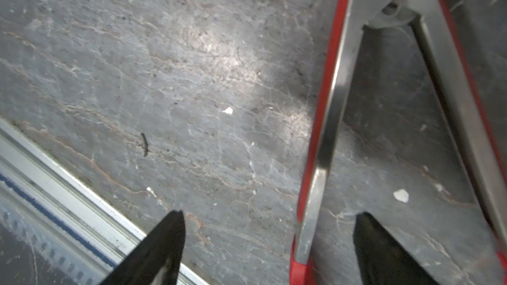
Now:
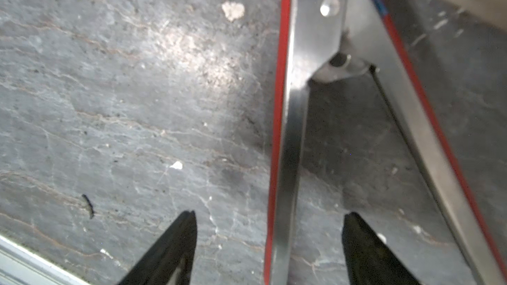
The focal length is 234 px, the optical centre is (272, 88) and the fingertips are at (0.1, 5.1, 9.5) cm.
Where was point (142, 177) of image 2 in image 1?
[196, 120]
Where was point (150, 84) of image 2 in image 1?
[217, 34]
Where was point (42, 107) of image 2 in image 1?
[122, 50]
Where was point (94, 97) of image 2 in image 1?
[168, 43]
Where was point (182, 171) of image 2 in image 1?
[232, 116]
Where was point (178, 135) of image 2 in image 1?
[233, 82]
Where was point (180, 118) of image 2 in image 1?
[238, 67]
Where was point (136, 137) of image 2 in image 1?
[197, 82]
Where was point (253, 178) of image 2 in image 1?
[294, 127]
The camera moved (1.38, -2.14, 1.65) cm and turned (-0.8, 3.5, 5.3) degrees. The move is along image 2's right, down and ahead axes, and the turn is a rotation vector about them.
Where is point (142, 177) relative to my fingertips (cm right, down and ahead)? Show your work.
In image 1: (196, 120)
Lens distortion: small
With the camera's turn undone = (196, 120) rotated by (0.8, -3.5, -5.3) degrees = (183, 125)
Shift in y = 125 - 177 = -52 px
Pixels from centre = 125 - 88 = 37 px
Depth = (focal length * move down - pixels from centre * move ahead) / shift = (234 * (-2.14) - 37 * 1.65) / (-52) = (-500.76 - 61.05) / (-52) = -561.81 / (-52) = 10.8 cm
Right of the camera: about -6.0 cm
Down from the camera: about 3.8 cm
From the fingertips = (right, down, depth) - fingertips = (-6.0, 3.8, 10.8) - (0.1, 5.1, 9.5) = (-6.1, -1.3, 1.3) cm
Between the fingers? no
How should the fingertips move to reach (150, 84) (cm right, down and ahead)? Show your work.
In image 1: (217, 34)
Lens distortion: small, but non-square pixels can throw off triangulation
Depth by eye: about 9.5 cm
Right of the camera = (x - centre x) * depth / focal length = (150 - 272) * 9.5 / 234 = -5.0 cm
Down from the camera = (y - centre y) * depth / focal length = (84 - 88) * 9.5 / 234 = -0.2 cm
From the fingertips = (right, down, depth) - fingertips = (-5.0, -0.2, 9.5) - (0.1, 5.1, 9.5) = (-5.1, -5.3, 0.0) cm
Between the fingers? no
